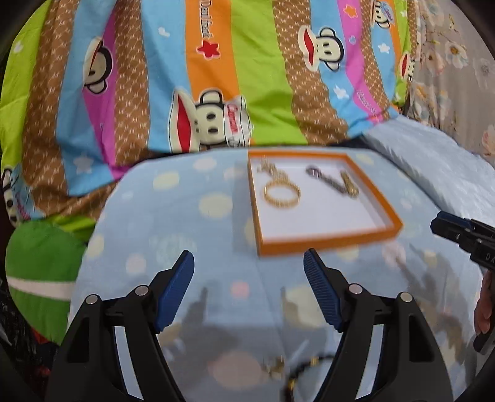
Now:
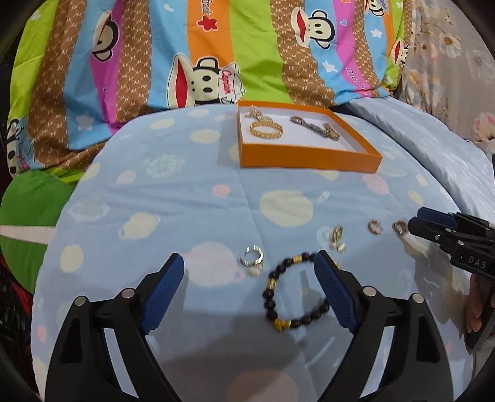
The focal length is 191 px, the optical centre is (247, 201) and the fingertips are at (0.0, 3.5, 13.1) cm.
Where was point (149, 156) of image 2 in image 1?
[156, 232]
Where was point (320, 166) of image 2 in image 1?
[341, 244]
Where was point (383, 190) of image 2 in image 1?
[401, 261]
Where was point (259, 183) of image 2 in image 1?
[279, 278]
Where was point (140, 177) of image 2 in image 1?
[151, 266]
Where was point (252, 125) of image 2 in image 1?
[266, 186]
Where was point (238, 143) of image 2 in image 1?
[253, 217]
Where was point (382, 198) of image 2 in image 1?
[399, 273]
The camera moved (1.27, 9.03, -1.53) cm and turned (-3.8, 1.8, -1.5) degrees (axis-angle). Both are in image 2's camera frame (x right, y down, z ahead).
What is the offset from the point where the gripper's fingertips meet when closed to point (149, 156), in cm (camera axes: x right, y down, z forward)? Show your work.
Same point in image 1: (156, 232)
Lens distortion: too large to triangulate
Depth by eye ≈ 24.5 cm
Right of the camera ≈ -14.2 cm
Down from the camera ≈ -6.5 cm
From the fingertips = (right, down, depth) − fingertips = (-14.2, -6.5, 24.5) − (0.0, 3.5, 13.1) = (-14.2, -10.0, 11.4) cm
Is that point where the fingertips would close? no
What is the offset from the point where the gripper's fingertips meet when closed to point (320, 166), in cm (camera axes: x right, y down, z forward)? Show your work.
Same point in image 1: (341, 244)
Lens distortion: too large to triangulate
Depth by eye ≈ 23.1 cm
Right of the camera ≈ 9.6 cm
Down from the camera ≈ -4.5 cm
From the fingertips = (right, down, depth) − fingertips = (9.6, -4.5, 23.1) − (0.0, 3.5, 13.1) = (9.6, -8.0, 10.0) cm
Is that point where the fingertips would close? no
